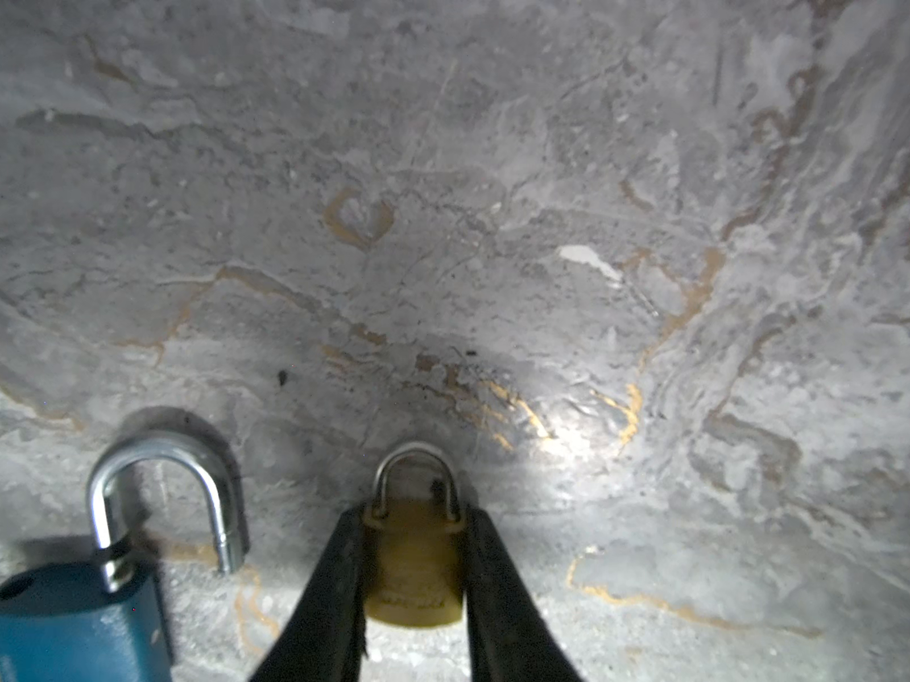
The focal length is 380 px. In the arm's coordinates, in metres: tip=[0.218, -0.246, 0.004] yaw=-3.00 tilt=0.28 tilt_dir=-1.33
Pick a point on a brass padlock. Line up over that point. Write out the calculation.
Brass padlock: pixel (413, 529)
Going straight down, the gripper lands at: (414, 540)
Gap right in the image ≈ 0.000 m
Gap up in the image ≈ 0.008 m
Image right, in the arm's axes = (cos(yaw), sin(yaw)) = (cos(-3.00), sin(-3.00)) = (-0.990, -0.141)
Image up, in the arm's axes = (-sin(yaw), cos(yaw)) = (0.141, -0.990)
Move = gap right · image right + gap up · image up = 0.000 · (-0.990, -0.141) + 0.008 · (0.141, -0.990) = (0.001, -0.008) m
Target = tip + move = (0.218, -0.246) + (0.001, -0.008) = (0.219, -0.254) m
Distance to move = √(0.001² + (-0.008)²) = 0.008 m
Already lined up (within 0.02 m)? 0.008 < 0.02, so yes
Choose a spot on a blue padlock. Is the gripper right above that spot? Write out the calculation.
Blue padlock: pixel (71, 619)
Going straight down, the gripper lands at: (414, 540)
Gap right in the image ≈ -0.078 m
Gap up in the image ≈ -0.012 m
Image right, in the arm's axes = (cos(yaw), sin(yaw)) = (cos(-3.00), sin(-3.00)) = (-0.990, -0.141)
Image up, in the arm's axes = (-sin(yaw), cos(yaw)) = (0.141, -0.990)
Move = gap right · image right + gap up · image up = -0.078 · (-0.990, -0.141) + (-0.012) · (0.141, -0.990) = (0.076, 0.023) m
Target = tip + move = (0.218, -0.246) + (0.076, 0.023) = (0.294, -0.223) m
Distance to move = √(0.076² + 0.023²) = 0.079 m
Lined up (within 0.02 m)? 0.079 ≥ 0.02, so no
